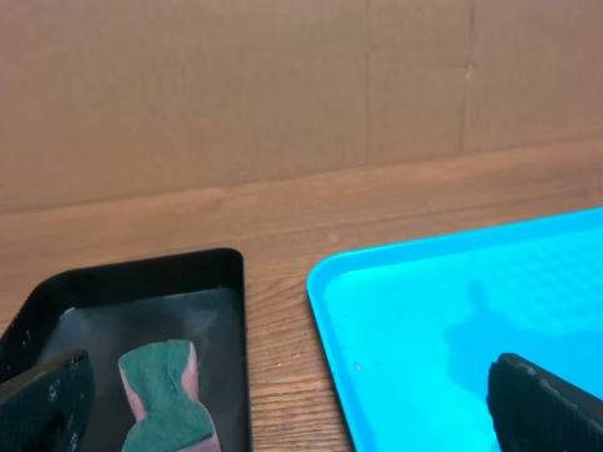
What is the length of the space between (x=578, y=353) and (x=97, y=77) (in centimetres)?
60.2

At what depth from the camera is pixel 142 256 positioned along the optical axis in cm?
46.2

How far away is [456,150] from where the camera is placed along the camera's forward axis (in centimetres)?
63.7

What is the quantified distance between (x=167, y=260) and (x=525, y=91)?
0.559 meters

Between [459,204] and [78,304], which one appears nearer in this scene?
[78,304]

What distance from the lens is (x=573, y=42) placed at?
57.8 cm

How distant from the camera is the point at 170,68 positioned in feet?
1.769

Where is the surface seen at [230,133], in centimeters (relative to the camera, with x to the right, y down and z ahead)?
(-10.3, -13.4, 58.9)

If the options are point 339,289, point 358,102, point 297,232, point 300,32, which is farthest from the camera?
point 358,102

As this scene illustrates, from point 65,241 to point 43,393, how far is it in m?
0.498

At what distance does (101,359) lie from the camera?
324mm

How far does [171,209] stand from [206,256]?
21.7 cm

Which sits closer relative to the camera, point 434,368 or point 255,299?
point 434,368

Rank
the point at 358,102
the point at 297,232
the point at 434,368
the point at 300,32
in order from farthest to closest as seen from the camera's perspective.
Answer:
the point at 358,102
the point at 300,32
the point at 297,232
the point at 434,368

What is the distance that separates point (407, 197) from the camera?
0.528 meters

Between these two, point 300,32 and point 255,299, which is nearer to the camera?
point 255,299

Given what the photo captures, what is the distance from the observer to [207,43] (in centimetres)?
53.0

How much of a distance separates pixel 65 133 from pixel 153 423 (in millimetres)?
478

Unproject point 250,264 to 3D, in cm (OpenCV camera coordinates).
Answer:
(-5.4, 4.0, 42.9)

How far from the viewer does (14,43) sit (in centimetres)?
50.6

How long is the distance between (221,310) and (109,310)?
0.109m

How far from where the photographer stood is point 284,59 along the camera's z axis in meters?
0.549

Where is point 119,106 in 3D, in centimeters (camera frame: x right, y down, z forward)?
(-25.0, -16.5, 55.5)
